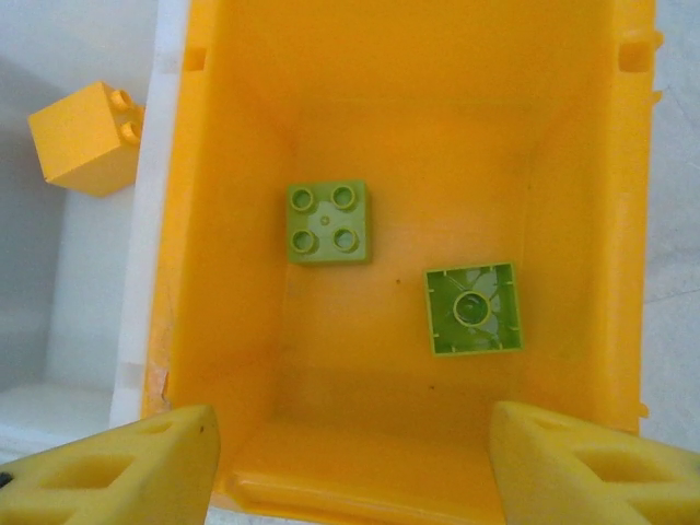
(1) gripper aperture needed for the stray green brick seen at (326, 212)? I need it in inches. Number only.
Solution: 1.3
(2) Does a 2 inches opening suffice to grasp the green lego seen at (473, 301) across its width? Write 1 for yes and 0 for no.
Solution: 1
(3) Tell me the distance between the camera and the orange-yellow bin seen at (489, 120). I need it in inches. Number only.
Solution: 6.9
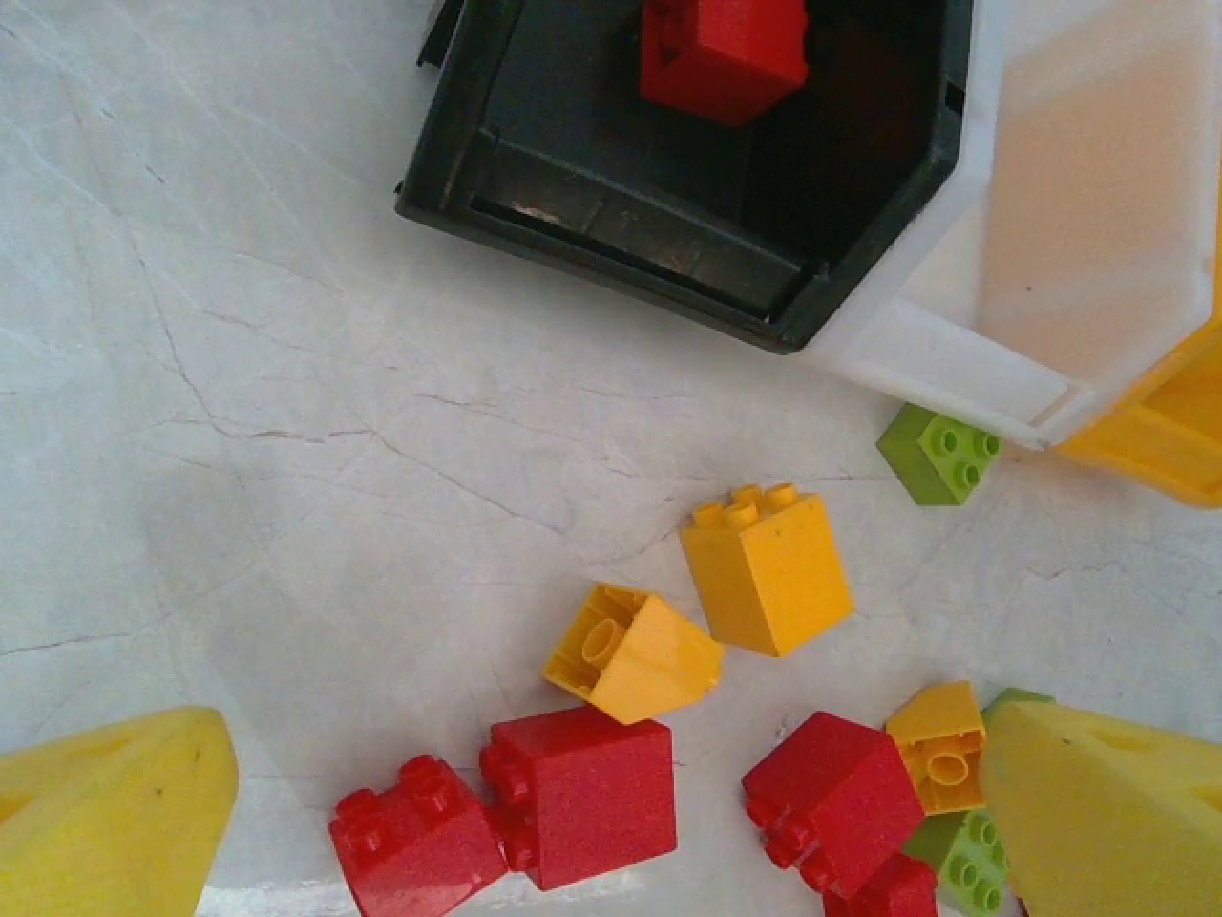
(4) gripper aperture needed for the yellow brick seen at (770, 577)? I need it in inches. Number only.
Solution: 1.7
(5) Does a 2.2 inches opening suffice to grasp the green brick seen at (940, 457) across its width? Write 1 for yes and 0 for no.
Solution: 1
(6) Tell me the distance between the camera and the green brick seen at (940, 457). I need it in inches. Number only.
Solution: 10.3
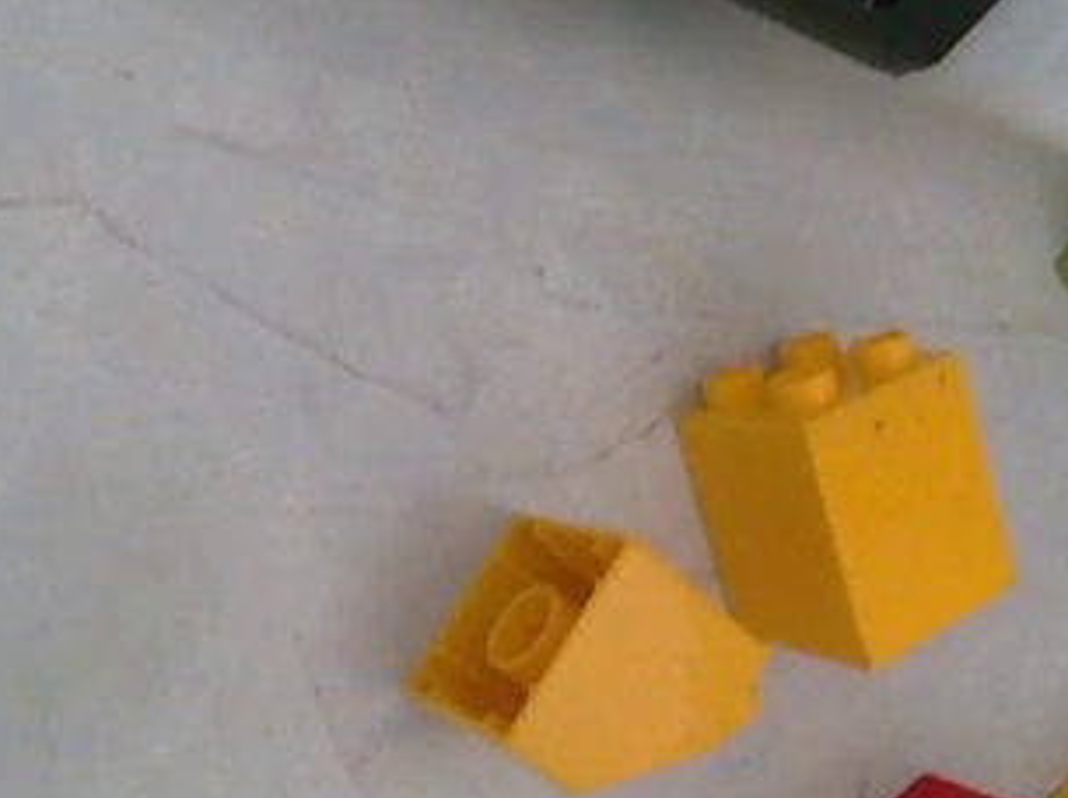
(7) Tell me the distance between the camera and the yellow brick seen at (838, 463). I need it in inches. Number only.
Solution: 7.6
